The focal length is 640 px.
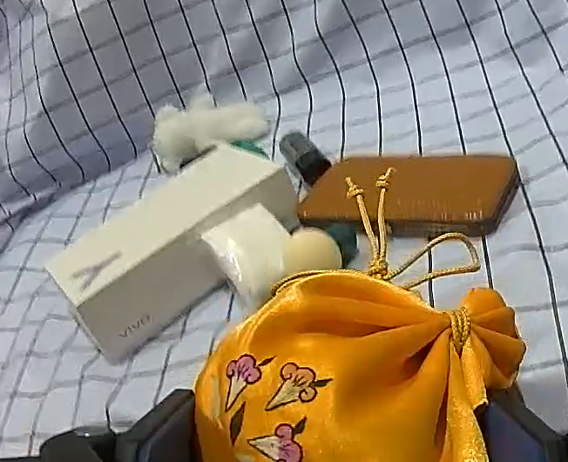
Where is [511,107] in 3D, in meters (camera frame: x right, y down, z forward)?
(0.181, -0.100, 0.495)

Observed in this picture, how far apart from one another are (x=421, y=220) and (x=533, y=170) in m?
0.09

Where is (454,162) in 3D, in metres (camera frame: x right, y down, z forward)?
(0.116, -0.047, 0.435)

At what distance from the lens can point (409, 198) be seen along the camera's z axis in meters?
0.42

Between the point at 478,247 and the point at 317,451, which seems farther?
the point at 478,247

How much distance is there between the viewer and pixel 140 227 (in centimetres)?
44.8

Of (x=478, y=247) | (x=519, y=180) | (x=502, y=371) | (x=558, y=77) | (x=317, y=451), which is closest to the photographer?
(x=317, y=451)

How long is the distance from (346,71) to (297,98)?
0.184 feet

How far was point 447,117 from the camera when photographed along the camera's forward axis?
52.7 centimetres

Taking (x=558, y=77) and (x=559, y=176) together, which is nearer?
(x=559, y=176)

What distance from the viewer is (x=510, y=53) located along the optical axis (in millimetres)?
540

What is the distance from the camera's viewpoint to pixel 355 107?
0.59 meters

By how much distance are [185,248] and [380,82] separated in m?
0.28

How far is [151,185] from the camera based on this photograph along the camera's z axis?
617 millimetres

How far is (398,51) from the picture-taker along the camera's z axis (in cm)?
59.0

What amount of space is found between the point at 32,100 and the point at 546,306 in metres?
0.53

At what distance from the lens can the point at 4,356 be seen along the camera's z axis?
0.48 m

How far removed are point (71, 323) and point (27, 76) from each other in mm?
297

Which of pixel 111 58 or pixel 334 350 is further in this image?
pixel 111 58

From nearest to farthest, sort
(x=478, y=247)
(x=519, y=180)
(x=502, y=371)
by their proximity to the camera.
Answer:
(x=502, y=371)
(x=478, y=247)
(x=519, y=180)

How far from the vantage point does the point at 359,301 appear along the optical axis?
142mm

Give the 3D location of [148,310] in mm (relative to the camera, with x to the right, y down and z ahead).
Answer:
(-90, 52, 423)

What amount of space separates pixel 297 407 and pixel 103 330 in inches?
12.39
